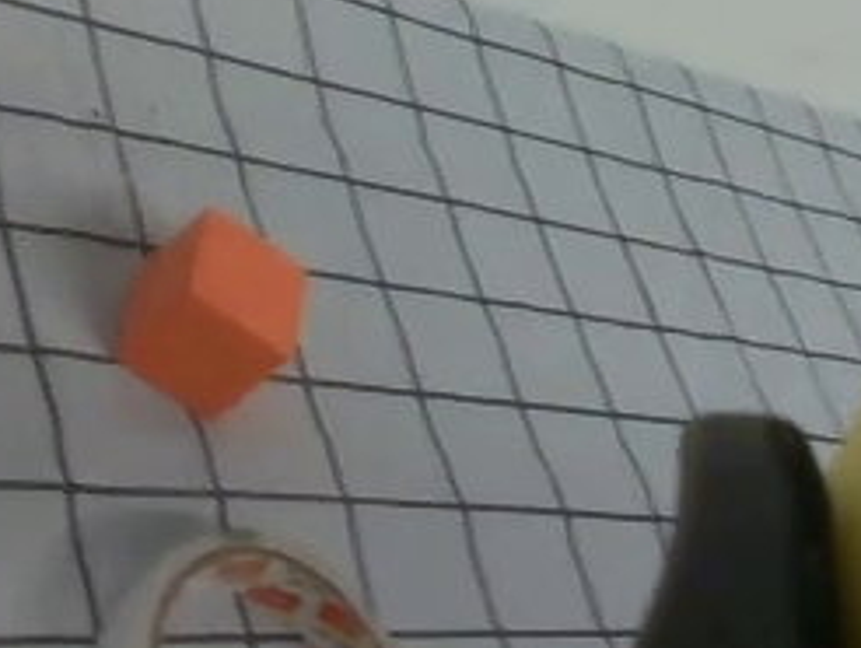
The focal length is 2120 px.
On screen, must the orange block at <211, 316> move down or up to reach the tape roll at <274, 579>? -> Down
Does the orange block at <211, 316> come in wider than 6 centimeters? -> No
With the wrist camera held in place, toward which side should the orange block at <211, 316> be moved to centre it horizontally in the image? -> Right
To be horizontally centred in the wrist-camera photo, does the tape roll at <274, 579> need to move right or left? -> Right
